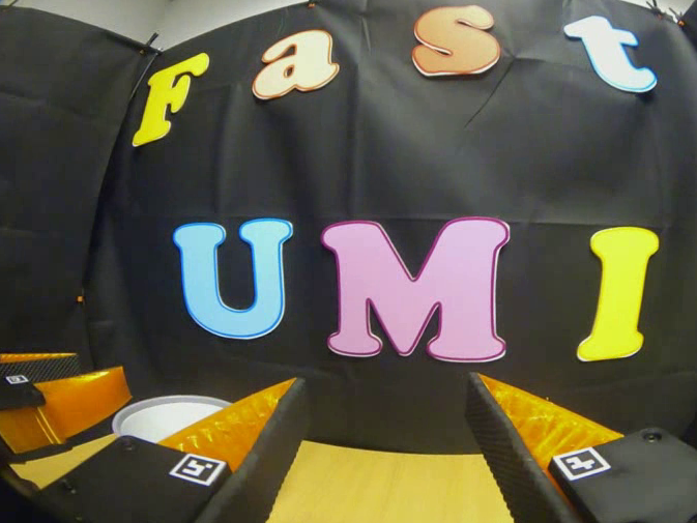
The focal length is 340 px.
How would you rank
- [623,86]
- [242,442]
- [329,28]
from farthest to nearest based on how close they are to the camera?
[329,28], [623,86], [242,442]

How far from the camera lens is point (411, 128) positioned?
43.7 centimetres

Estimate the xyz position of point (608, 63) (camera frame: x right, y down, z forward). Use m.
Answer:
(0.440, -0.388, 0.337)

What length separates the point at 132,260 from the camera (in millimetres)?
626

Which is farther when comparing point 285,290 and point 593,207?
point 285,290

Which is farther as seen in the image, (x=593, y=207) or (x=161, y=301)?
(x=161, y=301)

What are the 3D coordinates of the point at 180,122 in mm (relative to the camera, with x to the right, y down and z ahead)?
(-364, -323, 580)

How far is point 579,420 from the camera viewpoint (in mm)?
84

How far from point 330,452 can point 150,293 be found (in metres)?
0.49

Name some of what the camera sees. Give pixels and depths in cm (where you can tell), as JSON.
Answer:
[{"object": "desktop", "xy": [390, 507]}, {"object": "black cloth wall", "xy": [442, 166], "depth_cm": 42.6}]

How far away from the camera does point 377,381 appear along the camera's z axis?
46.4cm

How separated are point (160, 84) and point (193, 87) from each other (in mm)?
144

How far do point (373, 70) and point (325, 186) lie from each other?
0.789ft

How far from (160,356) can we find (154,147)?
513mm

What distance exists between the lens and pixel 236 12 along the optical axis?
1.876 feet

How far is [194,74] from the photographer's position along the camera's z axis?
576 mm

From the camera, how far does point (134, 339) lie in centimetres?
64.4

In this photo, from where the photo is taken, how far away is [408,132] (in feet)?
1.44
